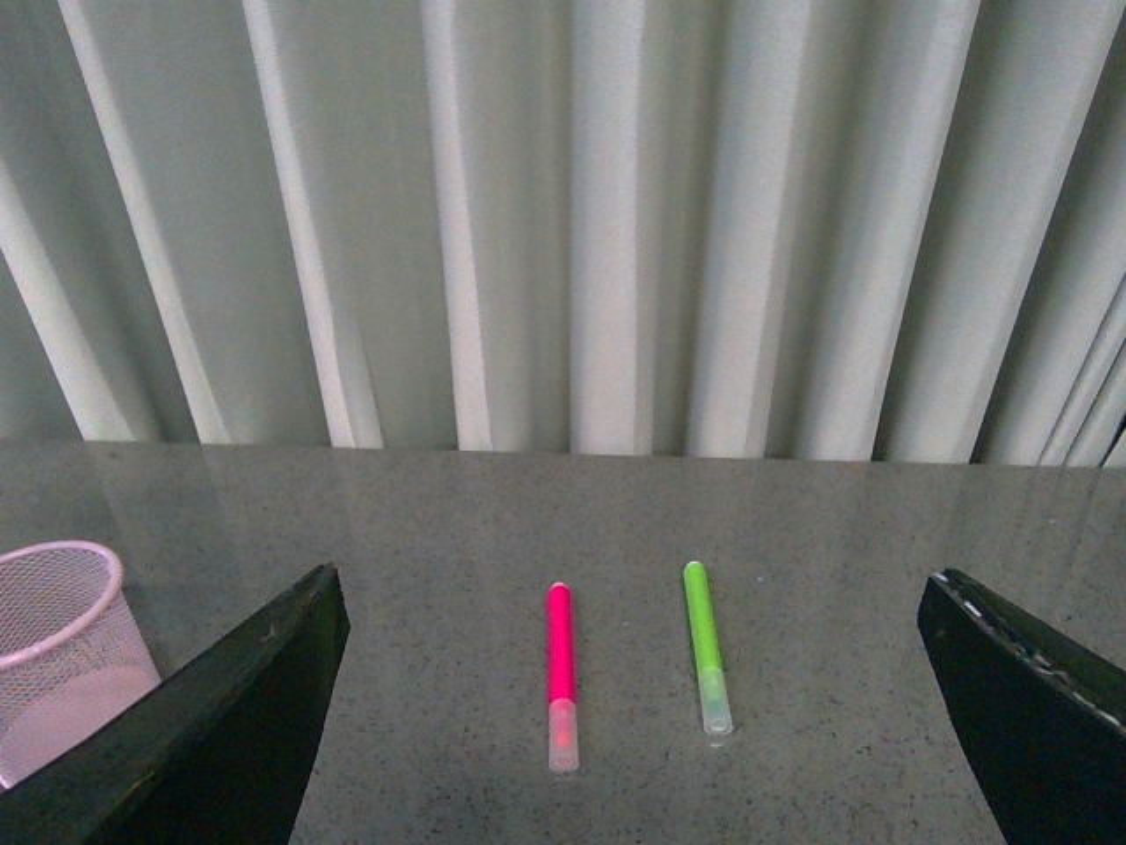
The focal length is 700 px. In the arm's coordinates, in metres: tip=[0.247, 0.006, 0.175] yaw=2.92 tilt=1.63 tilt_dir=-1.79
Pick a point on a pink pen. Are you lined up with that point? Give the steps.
Pink pen: at (560, 632)
Spot straight below the gripper: below the picture
Offset right in the picture ≈ -0.018 m
Offset up in the picture ≈ 0.255 m
Picture right, in the arm's axes = (cos(yaw), sin(yaw)) = (cos(2.92), sin(2.92)) = (-0.976, 0.220)
Picture up, in the arm's axes = (-sin(yaw), cos(yaw)) = (-0.220, -0.976)
Move = offset right × picture right + offset up × picture up = -0.018 × (-0.976, 0.220) + 0.255 × (-0.220, -0.976) = (-0.039, -0.253) m
New position = tip + move = (0.247, 0.006) + (-0.039, -0.253) = (0.208, -0.247) m
Length of the move = √((-0.039)² + (-0.253)²) = 0.256 m
Lined up (within 0.02 m)? 0.256 ≥ 0.02, so no
